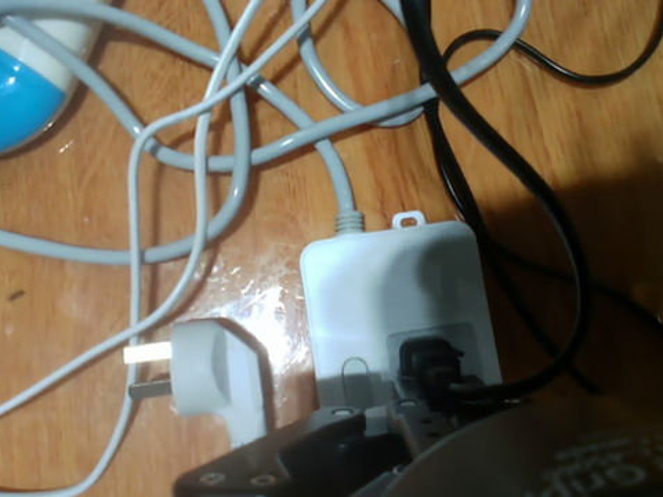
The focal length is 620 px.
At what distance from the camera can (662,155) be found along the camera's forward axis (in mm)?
277

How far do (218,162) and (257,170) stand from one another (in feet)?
0.07

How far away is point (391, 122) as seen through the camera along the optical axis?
27.3cm

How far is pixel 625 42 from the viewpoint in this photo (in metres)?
0.28

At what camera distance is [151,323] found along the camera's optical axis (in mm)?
245

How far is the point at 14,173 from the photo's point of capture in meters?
0.27

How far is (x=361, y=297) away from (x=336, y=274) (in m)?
0.01

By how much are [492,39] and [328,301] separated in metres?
0.14

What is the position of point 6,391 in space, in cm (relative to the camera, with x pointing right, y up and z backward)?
(-13.6, -6.0, -26.3)

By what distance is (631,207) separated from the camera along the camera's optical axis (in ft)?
0.90

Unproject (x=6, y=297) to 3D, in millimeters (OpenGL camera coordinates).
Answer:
(-139, -21, -267)

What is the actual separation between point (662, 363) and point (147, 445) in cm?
22.0

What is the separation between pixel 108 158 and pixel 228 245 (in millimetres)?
65

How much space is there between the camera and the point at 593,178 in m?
0.28

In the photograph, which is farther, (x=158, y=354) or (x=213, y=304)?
(x=213, y=304)

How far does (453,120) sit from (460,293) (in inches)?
3.28

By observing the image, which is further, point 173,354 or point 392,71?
point 392,71

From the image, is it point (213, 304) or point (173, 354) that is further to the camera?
point (213, 304)

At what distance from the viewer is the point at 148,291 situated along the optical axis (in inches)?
10.50

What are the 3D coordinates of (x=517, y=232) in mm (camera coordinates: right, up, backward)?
(81, 7, -273)

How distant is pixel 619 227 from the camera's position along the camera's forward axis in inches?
10.76
